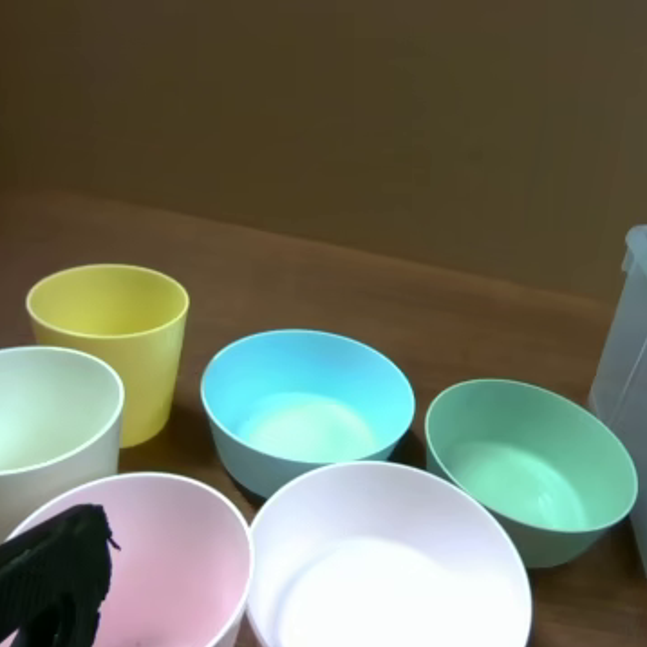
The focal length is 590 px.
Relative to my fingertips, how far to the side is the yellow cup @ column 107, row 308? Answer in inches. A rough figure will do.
left by 6

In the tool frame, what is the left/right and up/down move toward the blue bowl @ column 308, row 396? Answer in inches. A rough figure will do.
left by 2 / down by 6

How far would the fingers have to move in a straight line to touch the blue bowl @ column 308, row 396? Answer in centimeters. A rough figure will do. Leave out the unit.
30

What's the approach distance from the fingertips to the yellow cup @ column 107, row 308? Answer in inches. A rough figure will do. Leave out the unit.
9

